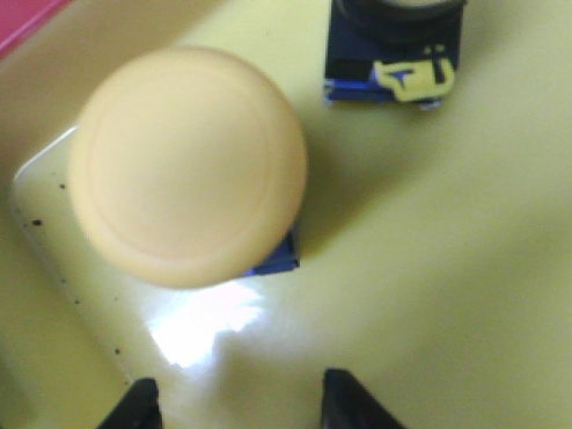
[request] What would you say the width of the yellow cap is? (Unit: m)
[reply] 0.037 m
